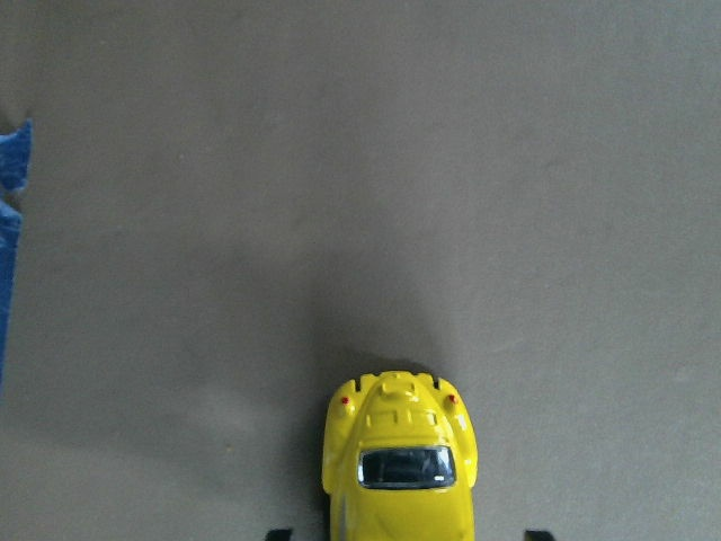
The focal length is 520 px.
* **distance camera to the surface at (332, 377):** 17.2 centimetres
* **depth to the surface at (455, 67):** 17.2 centimetres
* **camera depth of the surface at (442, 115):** 17.2 centimetres
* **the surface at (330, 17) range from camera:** 17.0 centimetres
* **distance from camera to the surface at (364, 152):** 17.1 centimetres
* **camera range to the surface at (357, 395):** 15.0 centimetres
